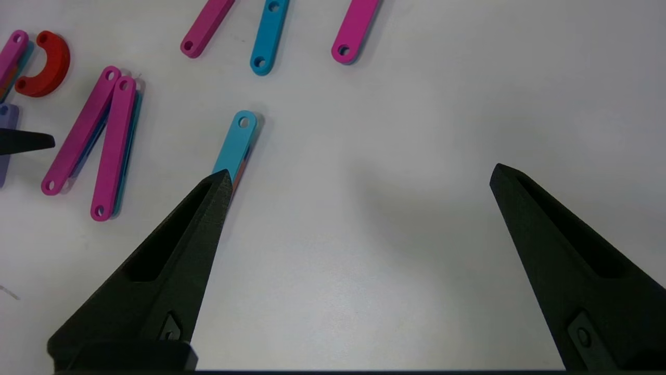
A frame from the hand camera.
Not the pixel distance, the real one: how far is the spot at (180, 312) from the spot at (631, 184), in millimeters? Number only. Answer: 268
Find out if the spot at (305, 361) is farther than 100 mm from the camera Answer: yes
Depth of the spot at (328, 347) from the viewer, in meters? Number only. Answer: 0.240
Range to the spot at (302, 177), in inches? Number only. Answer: 10.4
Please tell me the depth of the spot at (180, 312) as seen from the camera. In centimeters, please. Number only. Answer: 8.1
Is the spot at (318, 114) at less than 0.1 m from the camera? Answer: no
